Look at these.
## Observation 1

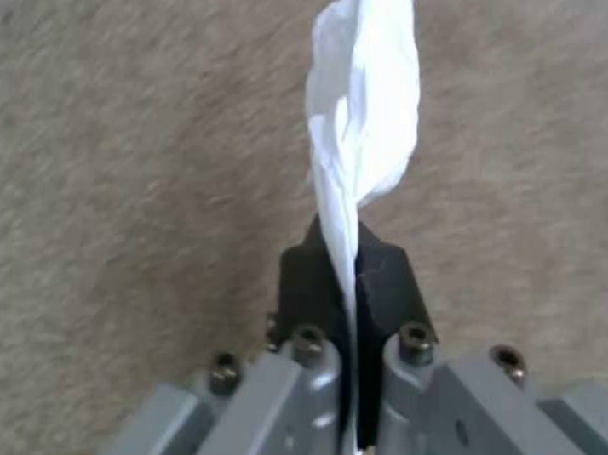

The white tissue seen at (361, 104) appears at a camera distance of 12 centimeters.
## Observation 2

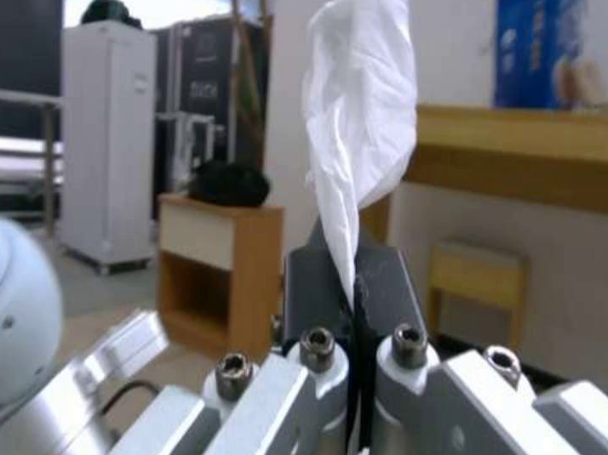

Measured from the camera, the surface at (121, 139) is 224 centimeters away.
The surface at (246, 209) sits 148 centimeters from the camera.
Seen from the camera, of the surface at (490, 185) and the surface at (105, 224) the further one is the surface at (105, 224).
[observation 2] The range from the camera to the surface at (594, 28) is 148 centimeters.
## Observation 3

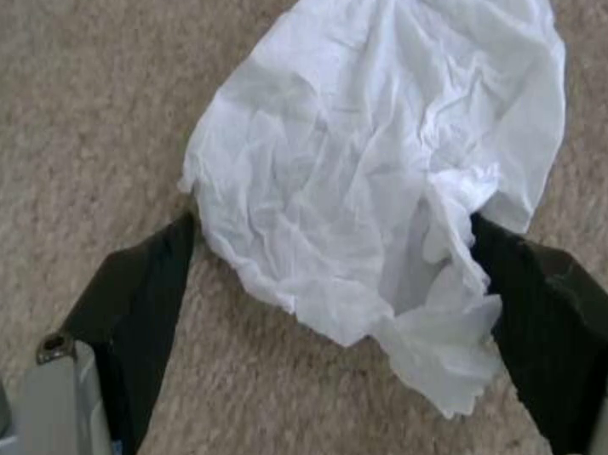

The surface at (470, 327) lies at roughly 11 centimeters from the camera.
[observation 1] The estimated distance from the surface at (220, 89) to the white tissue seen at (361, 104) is 7 centimeters.
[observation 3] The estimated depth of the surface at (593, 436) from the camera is 9 centimeters.
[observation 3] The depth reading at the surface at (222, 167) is 13 centimeters.
